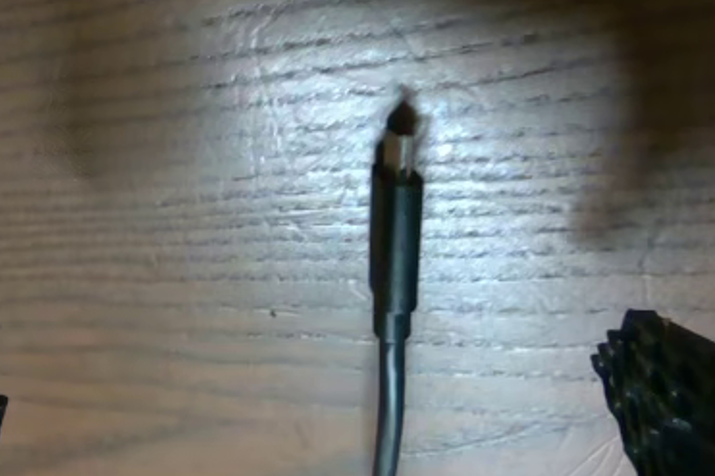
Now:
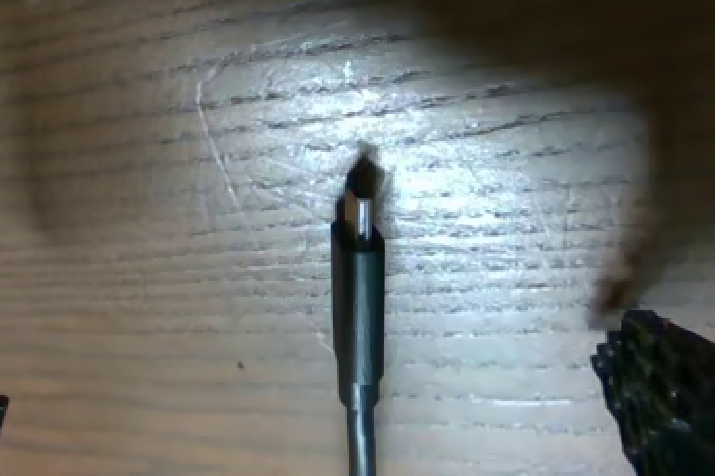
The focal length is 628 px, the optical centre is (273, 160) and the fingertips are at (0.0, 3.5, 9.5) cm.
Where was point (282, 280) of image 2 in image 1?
[319, 225]
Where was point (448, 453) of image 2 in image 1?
[467, 404]
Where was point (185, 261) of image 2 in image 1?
[229, 205]
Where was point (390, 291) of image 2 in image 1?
[422, 235]
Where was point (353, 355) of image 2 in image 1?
[390, 283]
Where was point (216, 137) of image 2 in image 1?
[267, 82]
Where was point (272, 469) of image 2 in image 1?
[296, 422]
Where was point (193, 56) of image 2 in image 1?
[251, 3]
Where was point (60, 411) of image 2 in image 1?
[92, 363]
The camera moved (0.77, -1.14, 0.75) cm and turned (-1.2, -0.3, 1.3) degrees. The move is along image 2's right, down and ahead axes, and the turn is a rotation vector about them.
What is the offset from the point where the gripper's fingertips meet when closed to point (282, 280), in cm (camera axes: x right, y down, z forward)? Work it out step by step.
Match in image 1: (319, 225)
Lens distortion: small
Without the rotation = (319, 225) rotated by (1.2, 0.3, -1.3) degrees = (324, 211)
Shift in y = 211 − 280 = -69 px
Pixels from centre = 211 − 160 = 51 px
Depth = (focal length × move down − pixels from centre × move ahead) / shift = (628 × (-1.14) − 51 × 0.75) / (-69) = (-715.92 − 38.25) / (-69) = -754.17 / (-69) = 10.9 cm
Right of the camera = (x − centre x) × depth / focal length = (282 − 273) × 10.9 / 628 = 0.2 cm
Down from the camera = (y − centre y) × depth / focal length = (280 − 160) × 10.9 / 628 = 2.1 cm
Offset = (right, down, depth) − fingertips = (0.2, 2.1, 10.9) − (0.0, 3.5, 9.5) = (0.2, -1.4, 1.4) cm
Between the fingers? no
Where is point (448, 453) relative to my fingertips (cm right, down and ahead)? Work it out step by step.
Match in image 1: (467, 404)
Lens distortion: small
Without the rotation = (467, 404) rotated by (1.2, 0.3, -1.3) degrees = (474, 385)
Shift in y = 385 − 453 = -68 px
Pixels from centre = 385 − 160 = 225 px
Depth = (focal length × move down − pixels from centre × move ahead) / shift = (628 × (-1.14) − 225 × 0.75) / (-68) = (-715.92 − 168.75) / (-68) = -884.67 / (-68) = 13.0 cm
Right of the camera = (x − centre x) × depth / focal length = (448 − 273) × 13.0 / 628 = 3.6 cm
Down from the camera = (y − centre y) × depth / focal length = (453 − 160) × 13.0 / 628 = 6.1 cm
Offset = (right, down, depth) − fingertips = (3.6, 6.1, 13.0) − (0.0, 3.5, 9.5) = (3.6, 2.6, 3.5) cm
Between the fingers? no
